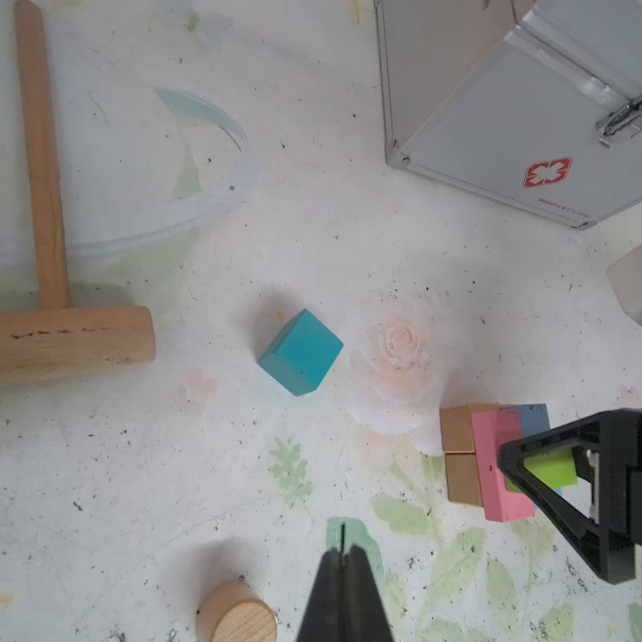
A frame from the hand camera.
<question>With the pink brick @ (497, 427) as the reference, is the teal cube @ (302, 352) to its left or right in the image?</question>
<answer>left</answer>
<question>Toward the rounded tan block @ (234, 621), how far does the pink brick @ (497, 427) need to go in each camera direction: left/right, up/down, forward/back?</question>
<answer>140 mm to the left, 63 mm down, 75 mm back</answer>
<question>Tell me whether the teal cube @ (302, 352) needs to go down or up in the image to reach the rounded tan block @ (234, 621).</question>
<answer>down</answer>
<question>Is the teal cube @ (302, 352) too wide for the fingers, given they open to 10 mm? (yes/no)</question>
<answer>yes</answer>
